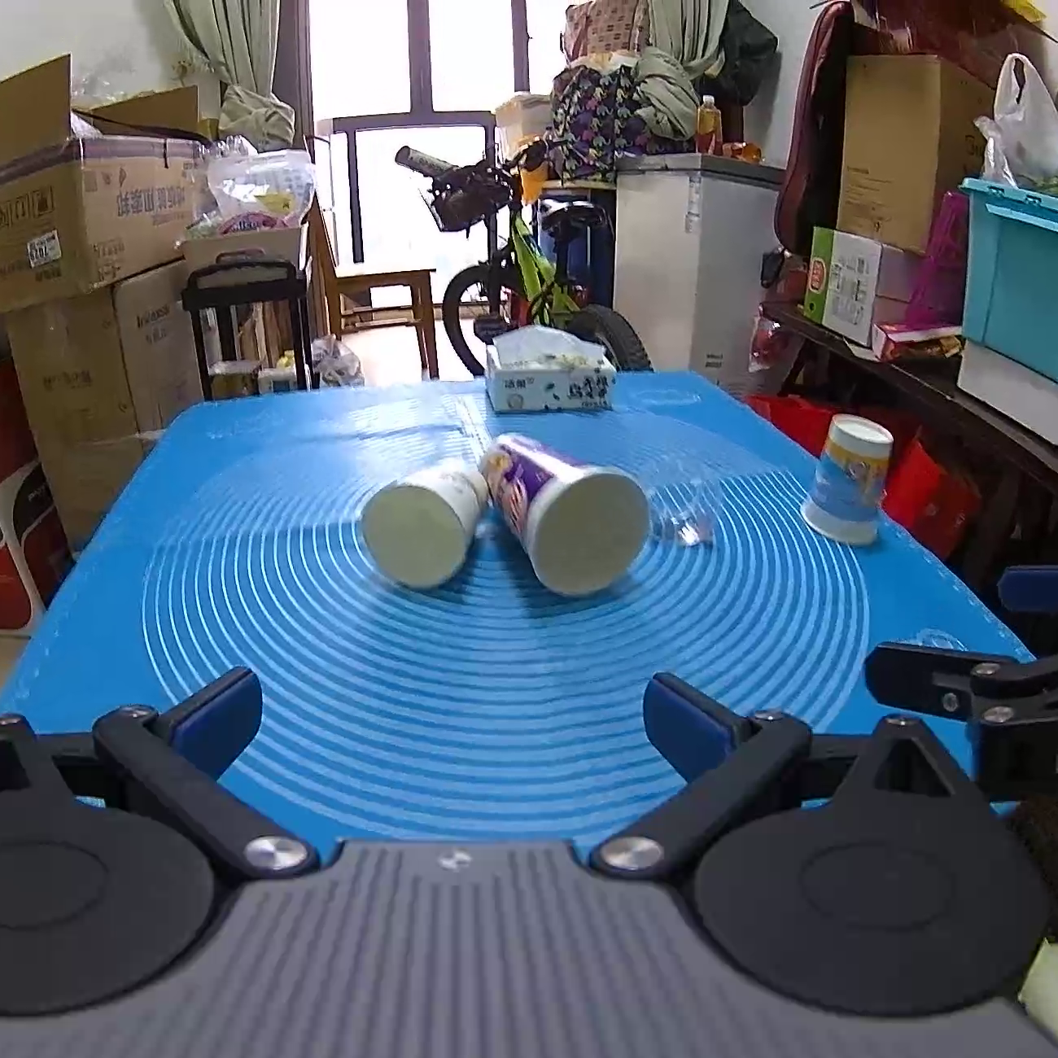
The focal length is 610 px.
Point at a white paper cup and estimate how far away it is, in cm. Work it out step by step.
Pixel: (424, 531)
Endpoints: (409, 476), (452, 577)
Size in the image = sqrt((452 - 409)**2 + (577 - 476)**2) = 110 px
Physical size ~ 6.8 cm
Distance from the camera = focal length * physical size / size in the image = 610 * 6.8 / 110 = 37.7 cm
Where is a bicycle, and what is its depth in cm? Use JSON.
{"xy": [522, 269], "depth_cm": 147.3}
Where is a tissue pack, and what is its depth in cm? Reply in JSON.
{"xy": [550, 377], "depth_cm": 63.3}
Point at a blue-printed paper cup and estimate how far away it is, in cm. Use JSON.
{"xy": [849, 489], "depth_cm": 40.0}
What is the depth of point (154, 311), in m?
0.870
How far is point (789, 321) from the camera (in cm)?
120.5
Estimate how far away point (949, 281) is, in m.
0.742
